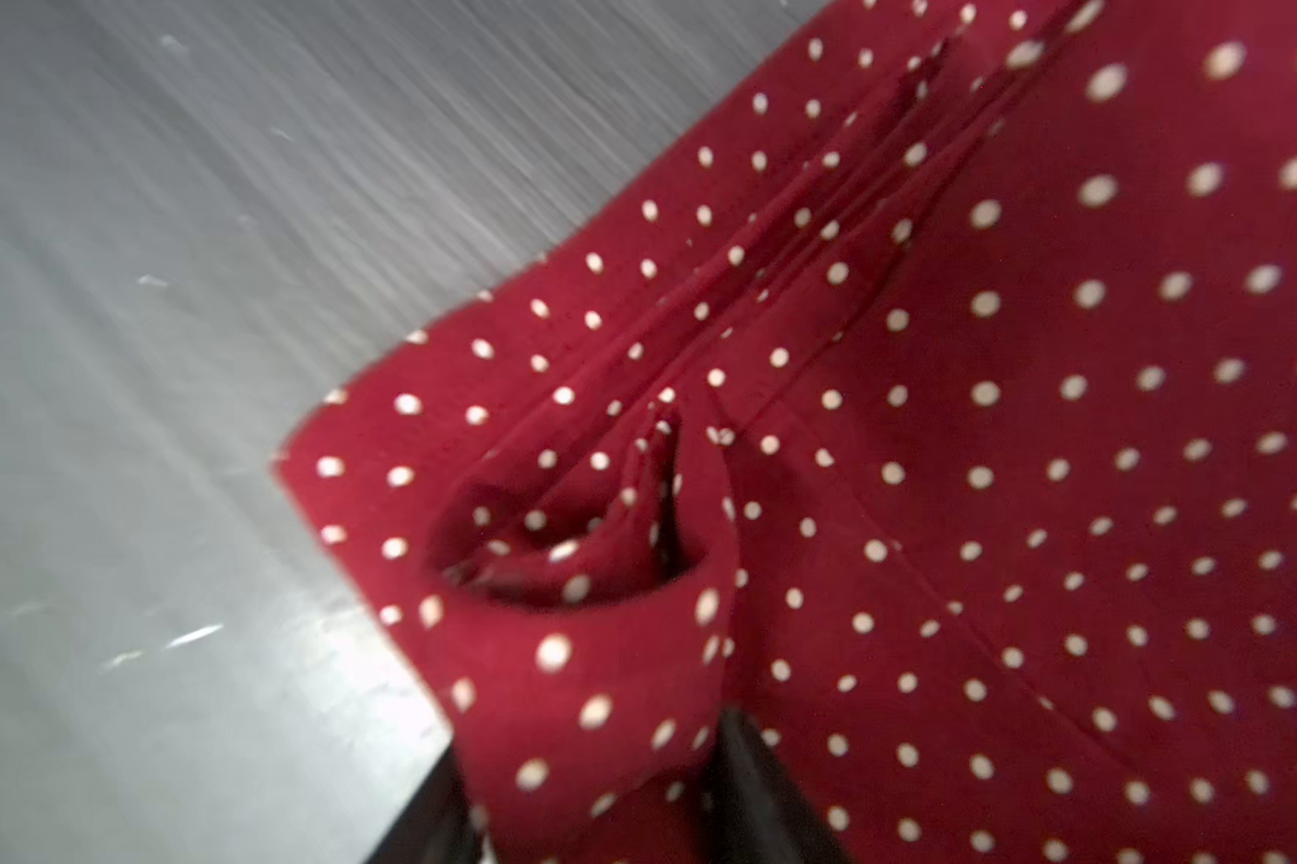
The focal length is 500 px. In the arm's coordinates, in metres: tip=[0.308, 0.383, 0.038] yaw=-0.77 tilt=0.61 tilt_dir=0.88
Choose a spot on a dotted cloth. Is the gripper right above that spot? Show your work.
Dotted cloth: at (1005, 461)
Where the gripper would land: (605, 712)
Offset right in the image ≈ 0.086 m
Offset up in the image ≈ 0.048 m
Image right, in the arm's axes = (cos(yaw), sin(yaw)) = (cos(-0.77), sin(-0.77)) = (0.718, -0.696)
Image up, in the arm's axes = (-sin(yaw), cos(yaw)) = (0.696, 0.718)
Move = offset right × image right + offset up × image up = 0.086 × (0.718, -0.696) + 0.048 × (0.696, 0.718) = (0.095, -0.025) m
New position = tip + move = (0.308, 0.383) + (0.095, -0.025) = (0.403, 0.358) m
Length of the move = √(0.095² + (-0.025)²) = 0.098 m
Lined up (within 0.02 m)? 0.098 ≥ 0.02, so no
